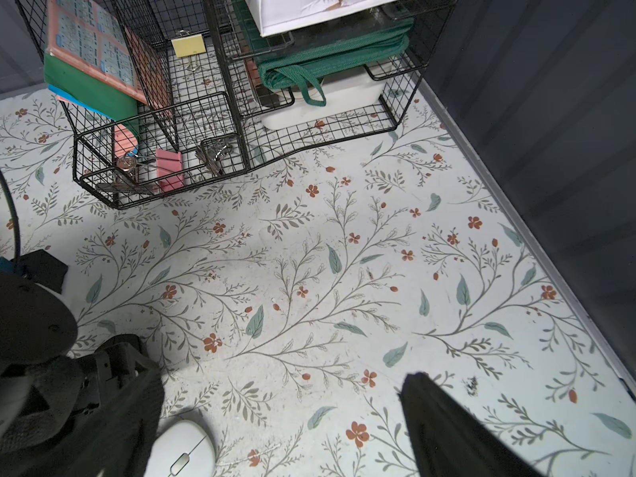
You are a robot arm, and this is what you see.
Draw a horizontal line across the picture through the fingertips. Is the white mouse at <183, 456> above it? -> No.
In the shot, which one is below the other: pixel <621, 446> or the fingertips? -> In the shot, pixel <621, 446> is below the fingertips.
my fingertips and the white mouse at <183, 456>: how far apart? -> Close to 21 centimetres.
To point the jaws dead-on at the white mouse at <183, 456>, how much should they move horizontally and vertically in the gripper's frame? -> Move 9 centimetres left and 18 centimetres down.
